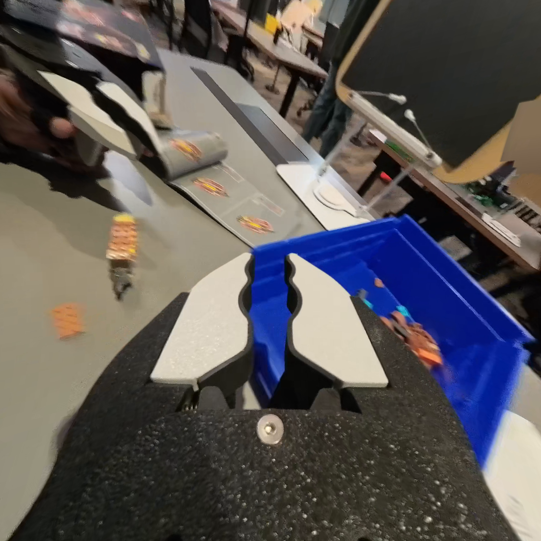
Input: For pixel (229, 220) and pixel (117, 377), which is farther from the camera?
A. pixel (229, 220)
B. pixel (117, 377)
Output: A. pixel (229, 220)
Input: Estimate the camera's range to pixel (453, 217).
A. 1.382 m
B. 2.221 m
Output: A. 1.382 m
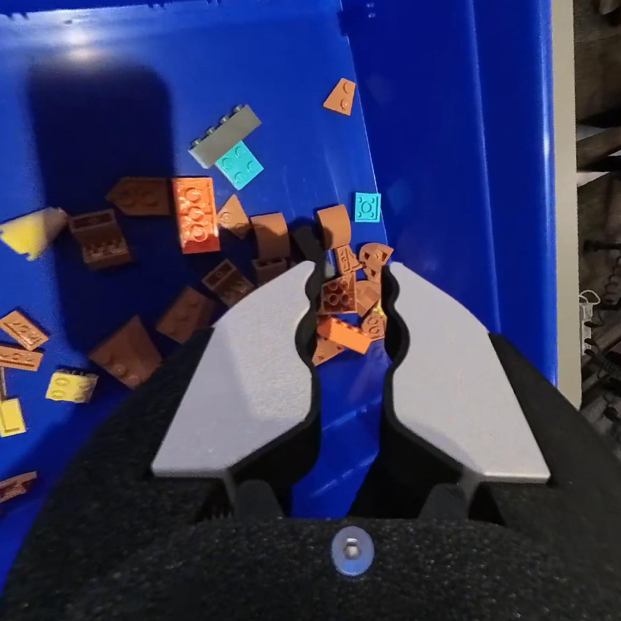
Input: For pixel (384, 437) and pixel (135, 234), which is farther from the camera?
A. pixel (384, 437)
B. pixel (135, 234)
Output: B. pixel (135, 234)
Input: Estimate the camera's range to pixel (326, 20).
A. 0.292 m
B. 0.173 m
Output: B. 0.173 m
